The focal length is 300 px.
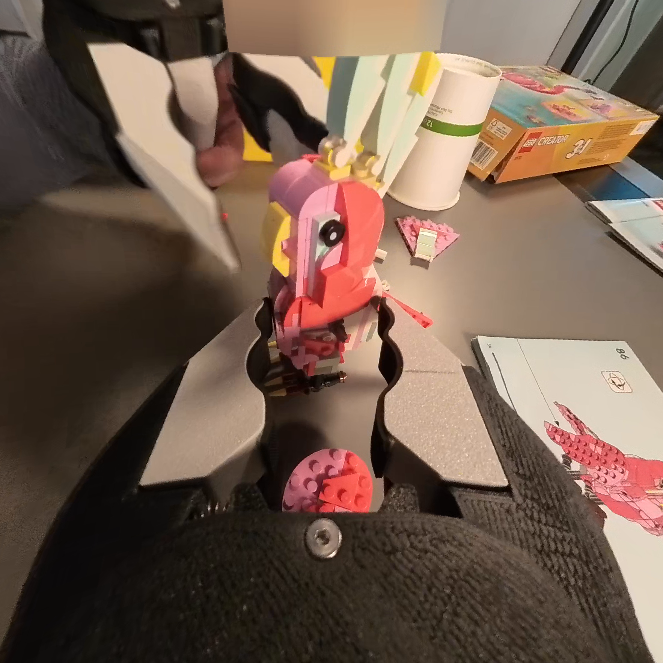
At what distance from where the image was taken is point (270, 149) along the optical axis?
0.18 meters

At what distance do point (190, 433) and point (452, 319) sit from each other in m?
0.21

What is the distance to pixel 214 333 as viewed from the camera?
0.660 ft

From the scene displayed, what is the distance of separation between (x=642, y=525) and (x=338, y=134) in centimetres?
23.8

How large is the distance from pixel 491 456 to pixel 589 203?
1.425ft

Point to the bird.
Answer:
[329, 264]

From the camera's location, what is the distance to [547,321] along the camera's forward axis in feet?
0.81

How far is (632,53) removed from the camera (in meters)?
2.38

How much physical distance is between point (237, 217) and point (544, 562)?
293 mm

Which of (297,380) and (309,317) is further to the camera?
(297,380)

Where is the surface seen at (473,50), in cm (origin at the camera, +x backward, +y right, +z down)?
(-247.4, 115.7, -230.6)

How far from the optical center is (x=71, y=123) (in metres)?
0.21

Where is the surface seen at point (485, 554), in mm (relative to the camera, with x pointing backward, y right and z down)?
(-49, 24, 35)

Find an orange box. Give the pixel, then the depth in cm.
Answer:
(550, 131), 33.2 cm

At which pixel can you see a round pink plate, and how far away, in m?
(326,482), 0.144 m

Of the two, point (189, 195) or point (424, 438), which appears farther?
point (189, 195)

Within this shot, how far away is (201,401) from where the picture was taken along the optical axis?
0.08 m

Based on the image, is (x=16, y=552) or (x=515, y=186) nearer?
(x=16, y=552)

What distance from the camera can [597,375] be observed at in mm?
219

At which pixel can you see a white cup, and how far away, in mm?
[441, 135], 269 mm

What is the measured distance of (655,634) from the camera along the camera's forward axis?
0.14m
